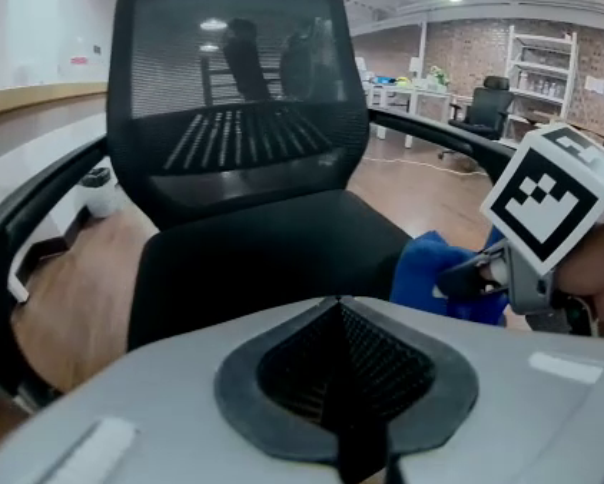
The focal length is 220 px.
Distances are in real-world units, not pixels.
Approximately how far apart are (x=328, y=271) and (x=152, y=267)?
0.991 ft

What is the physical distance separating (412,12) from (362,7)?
1206 millimetres

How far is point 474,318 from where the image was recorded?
0.178m

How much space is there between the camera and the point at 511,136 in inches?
91.33

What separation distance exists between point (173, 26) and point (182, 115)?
17.5cm

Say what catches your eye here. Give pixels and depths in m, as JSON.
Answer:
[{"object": "blue cloth", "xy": [435, 269], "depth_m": 0.220}, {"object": "black chair seat", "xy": [262, 255], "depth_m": 0.379}]

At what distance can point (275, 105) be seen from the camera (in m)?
0.353

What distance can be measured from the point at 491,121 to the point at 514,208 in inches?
110.02

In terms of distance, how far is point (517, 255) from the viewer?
0.338ft

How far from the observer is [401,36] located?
3224 mm

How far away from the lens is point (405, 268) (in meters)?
0.258

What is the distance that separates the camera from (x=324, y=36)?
1.043 feet

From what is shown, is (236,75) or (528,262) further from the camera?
(236,75)

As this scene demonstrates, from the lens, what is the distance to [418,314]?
89mm

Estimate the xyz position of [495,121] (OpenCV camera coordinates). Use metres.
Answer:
(2.138, -1.249, 1.564)

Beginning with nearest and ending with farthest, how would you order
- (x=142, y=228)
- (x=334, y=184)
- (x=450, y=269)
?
(x=450, y=269) < (x=334, y=184) < (x=142, y=228)

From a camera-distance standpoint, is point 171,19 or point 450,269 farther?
point 171,19

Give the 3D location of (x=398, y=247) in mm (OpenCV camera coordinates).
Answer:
(174, 14, 373)
